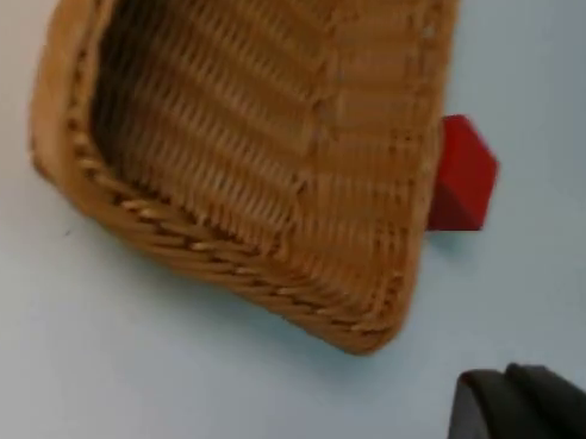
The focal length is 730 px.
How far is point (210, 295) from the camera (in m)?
0.341
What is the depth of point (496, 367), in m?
0.531
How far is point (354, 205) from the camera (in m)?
0.361
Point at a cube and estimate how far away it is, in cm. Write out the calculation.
Pixel: (465, 175)
Endpoints: (458, 229), (473, 124)
Apparent span = sqrt((473 - 458)^2 + (229 - 124)^2) = 106 px
True span ≈ 6.2 cm
Depth = focal length * true span / apparent span = 730 * 6.2 / 106 = 42.7 cm
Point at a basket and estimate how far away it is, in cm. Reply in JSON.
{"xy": [266, 114], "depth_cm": 36.4}
